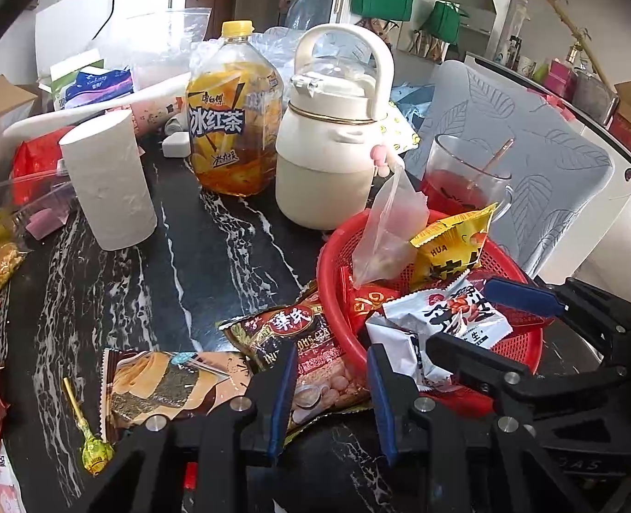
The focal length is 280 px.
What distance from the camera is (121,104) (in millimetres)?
242

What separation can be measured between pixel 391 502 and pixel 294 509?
62 millimetres

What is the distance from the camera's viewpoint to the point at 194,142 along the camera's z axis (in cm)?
27.2

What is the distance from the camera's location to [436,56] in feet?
5.811

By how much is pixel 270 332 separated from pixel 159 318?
0.111 m

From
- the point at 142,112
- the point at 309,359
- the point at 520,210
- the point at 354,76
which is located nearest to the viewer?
the point at 309,359

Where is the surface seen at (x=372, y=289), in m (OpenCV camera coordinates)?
(0.039, 0.022, 0.190)

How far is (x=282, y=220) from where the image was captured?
297mm

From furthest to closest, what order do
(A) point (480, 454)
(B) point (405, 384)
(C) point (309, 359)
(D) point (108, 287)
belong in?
(D) point (108, 287) > (C) point (309, 359) > (B) point (405, 384) > (A) point (480, 454)

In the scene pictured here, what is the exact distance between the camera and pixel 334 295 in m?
0.165

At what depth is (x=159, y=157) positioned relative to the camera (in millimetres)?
381

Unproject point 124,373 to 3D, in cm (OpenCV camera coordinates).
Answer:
(-10.8, 6.2, 12.1)

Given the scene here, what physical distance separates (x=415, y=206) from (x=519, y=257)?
1.414ft

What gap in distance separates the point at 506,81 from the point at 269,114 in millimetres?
1524

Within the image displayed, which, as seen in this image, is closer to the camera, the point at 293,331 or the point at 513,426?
the point at 513,426

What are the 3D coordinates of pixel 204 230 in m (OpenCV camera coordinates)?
(-0.114, -0.028, 0.275)

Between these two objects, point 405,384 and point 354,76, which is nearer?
point 405,384

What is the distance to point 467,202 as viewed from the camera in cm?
23.1

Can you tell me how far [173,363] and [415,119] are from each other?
170.5cm

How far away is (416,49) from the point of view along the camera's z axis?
1.738m

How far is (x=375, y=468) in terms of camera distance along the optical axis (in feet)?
0.465

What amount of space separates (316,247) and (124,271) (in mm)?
192

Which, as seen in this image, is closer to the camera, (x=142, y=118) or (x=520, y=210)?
(x=142, y=118)
